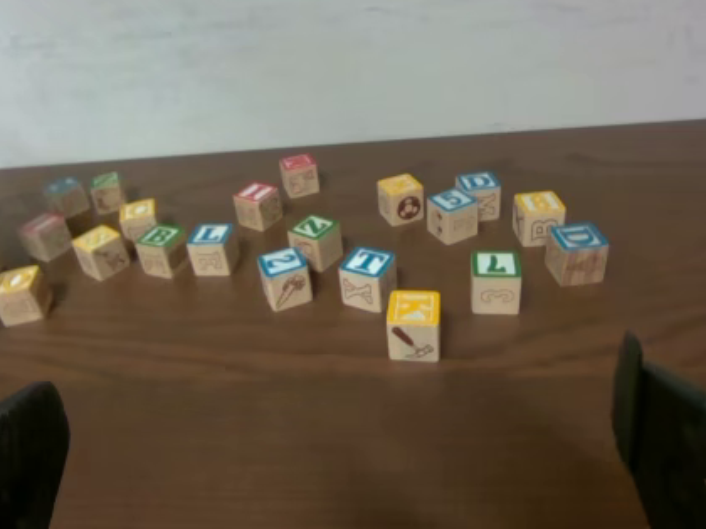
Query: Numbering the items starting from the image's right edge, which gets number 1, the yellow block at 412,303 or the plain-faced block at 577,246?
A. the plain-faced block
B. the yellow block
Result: A. the plain-faced block
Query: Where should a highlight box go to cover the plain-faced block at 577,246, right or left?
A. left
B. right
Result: B. right
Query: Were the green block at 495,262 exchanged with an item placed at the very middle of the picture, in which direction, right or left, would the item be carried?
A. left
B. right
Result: B. right
